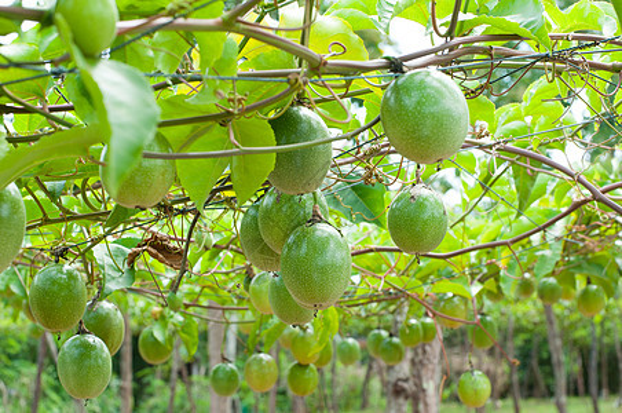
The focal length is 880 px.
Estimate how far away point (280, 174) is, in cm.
83.7
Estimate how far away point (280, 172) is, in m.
0.837
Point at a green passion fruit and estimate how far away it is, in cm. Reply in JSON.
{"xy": [424, 116], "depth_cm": 74.7}
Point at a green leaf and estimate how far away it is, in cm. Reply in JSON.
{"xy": [124, 116], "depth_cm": 56.4}
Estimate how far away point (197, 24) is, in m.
0.685
